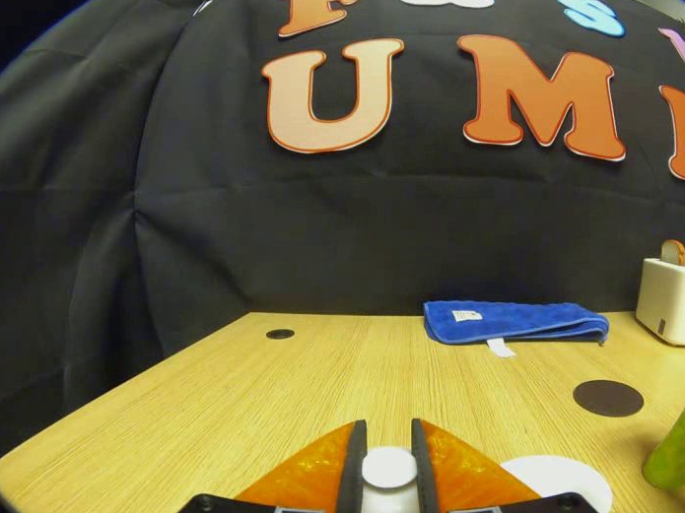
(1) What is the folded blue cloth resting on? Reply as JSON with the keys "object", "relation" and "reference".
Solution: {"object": "folded blue cloth", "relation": "on", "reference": "light wooden table"}
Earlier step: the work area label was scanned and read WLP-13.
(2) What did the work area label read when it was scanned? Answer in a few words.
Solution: WLP-13
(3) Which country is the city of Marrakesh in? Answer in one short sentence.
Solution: Marrakesh is in Morocco.
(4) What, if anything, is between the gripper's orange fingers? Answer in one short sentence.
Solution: A white object with a rounded top is between the fingers.
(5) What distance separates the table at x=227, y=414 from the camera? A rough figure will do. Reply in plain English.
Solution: Maybe 302 mm.
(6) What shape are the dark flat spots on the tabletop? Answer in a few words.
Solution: Round
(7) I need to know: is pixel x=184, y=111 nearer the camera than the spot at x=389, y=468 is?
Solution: nope
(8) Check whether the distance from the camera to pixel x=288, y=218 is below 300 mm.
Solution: nope
